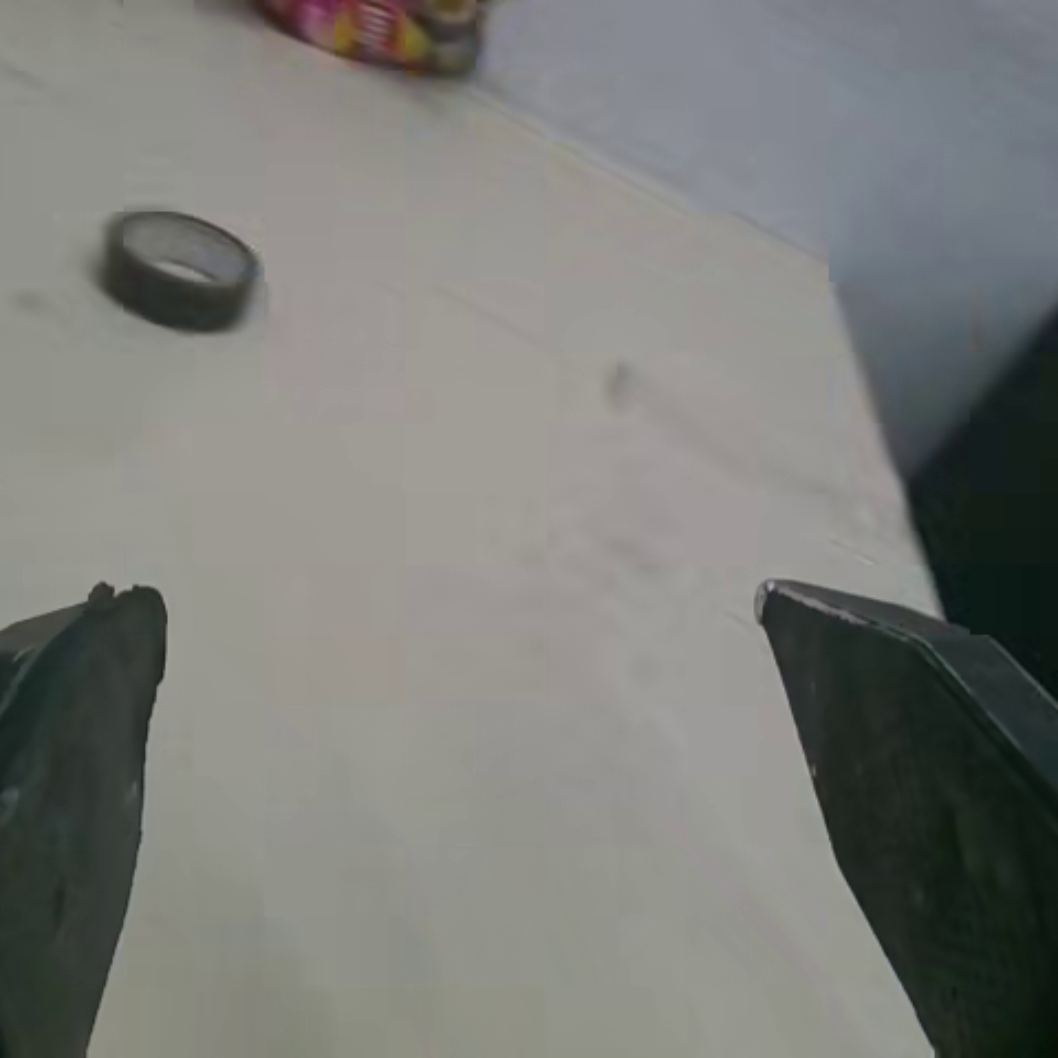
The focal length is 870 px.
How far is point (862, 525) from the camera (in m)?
0.37
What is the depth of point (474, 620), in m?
0.24
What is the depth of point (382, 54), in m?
0.59
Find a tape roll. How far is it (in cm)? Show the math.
Location: (181, 265)
Endpoints: (104, 249), (255, 292)
Apparent size = √((255 − 104)² + (292 − 249)²) = 157 px
Real size ≈ 5.1 cm
Distance from the camera = focal length × real size ÷ apparent size = 870 × 5.1 ÷ 157 = 28.3 cm
